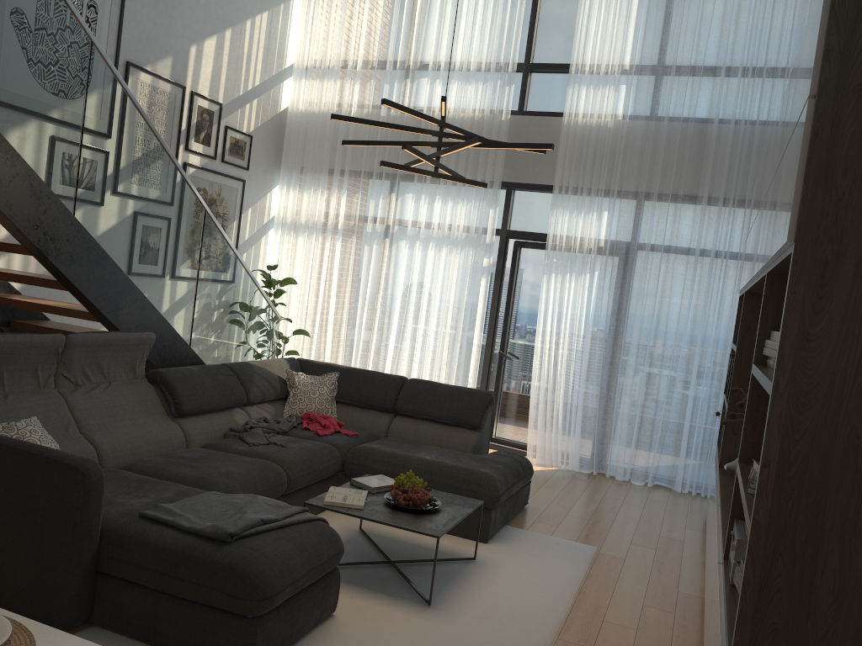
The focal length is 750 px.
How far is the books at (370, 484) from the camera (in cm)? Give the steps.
Endpoints: (351, 483), (394, 480)
Physical size ≈ 23.6 cm
Apparent size = √((394 − 351)² + (483 − 480)²) = 43 px
Distance from the camera = focal length × physical size ÷ apparent size = 750 × 23.6 ÷ 43 = 411.6 cm
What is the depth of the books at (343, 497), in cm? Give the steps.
Endpoints: (325, 494), (365, 499)
Physical size ≈ 20.2 cm
Apparent size = √((365 − 325)² + (499 − 494)²) = 40 px
Distance from the camera = focal length × physical size ÷ apparent size = 750 × 20.2 ÷ 40 = 378.8 cm
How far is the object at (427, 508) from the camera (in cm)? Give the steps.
Endpoints: (384, 498), (440, 505)
Physical size ≈ 28.9 cm
Apparent size = √((440 − 384)² + (505 − 498)²) = 56 px
Distance from the camera = focal length × physical size ÷ apparent size = 750 × 28.9 ÷ 56 = 387.1 cm
